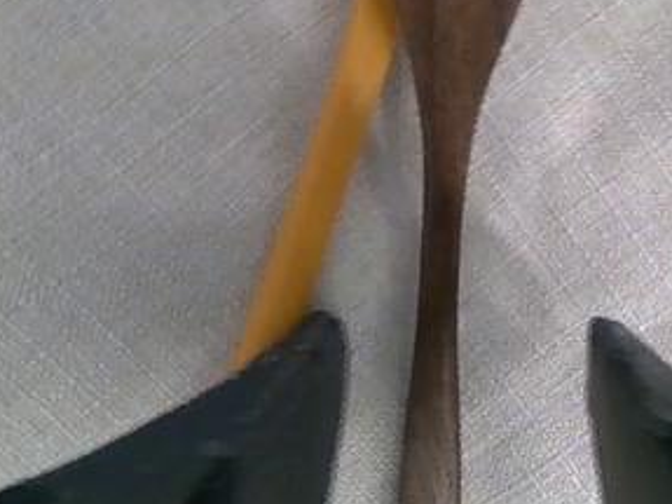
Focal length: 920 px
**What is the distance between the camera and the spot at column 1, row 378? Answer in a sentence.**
The spot at column 1, row 378 has a depth from the camera of 142mm.

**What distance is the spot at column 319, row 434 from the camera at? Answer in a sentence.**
The distance between the lens and the spot at column 319, row 434 is 137mm.

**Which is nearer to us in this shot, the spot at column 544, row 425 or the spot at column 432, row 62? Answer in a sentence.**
In the depth comparison of the spot at column 544, row 425 and the spot at column 432, row 62, the closer one is the spot at column 432, row 62.

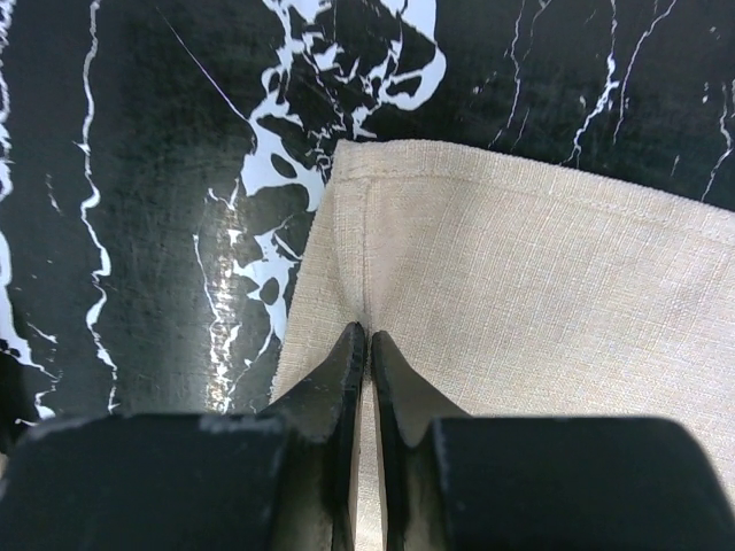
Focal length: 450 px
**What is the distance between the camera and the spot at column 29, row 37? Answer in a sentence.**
The spot at column 29, row 37 has a depth from the camera of 135mm.

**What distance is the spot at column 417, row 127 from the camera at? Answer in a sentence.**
The distance between the lens and the spot at column 417, row 127 is 141mm.

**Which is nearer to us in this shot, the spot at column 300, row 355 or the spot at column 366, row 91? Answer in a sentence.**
In the depth comparison of the spot at column 300, row 355 and the spot at column 366, row 91, the closer one is the spot at column 366, row 91.

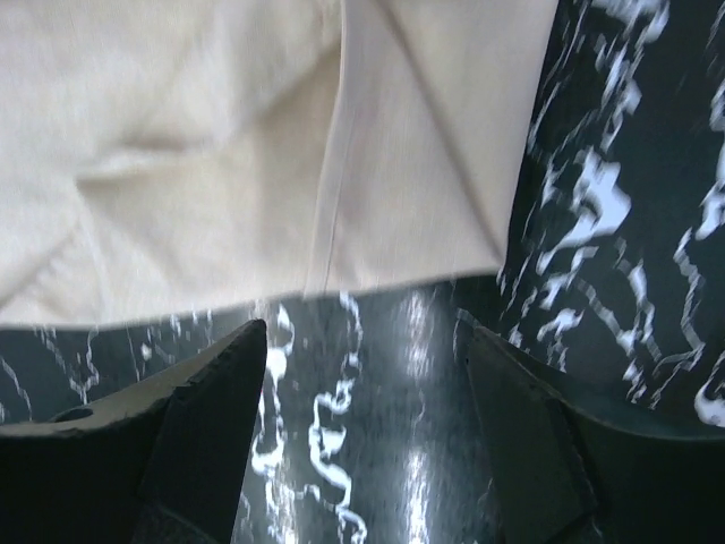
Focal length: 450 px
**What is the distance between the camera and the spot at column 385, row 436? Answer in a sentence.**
The spot at column 385, row 436 has a depth from the camera of 266mm.

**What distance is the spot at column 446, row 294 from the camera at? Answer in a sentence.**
The distance between the lens and the spot at column 446, row 294 is 230mm.

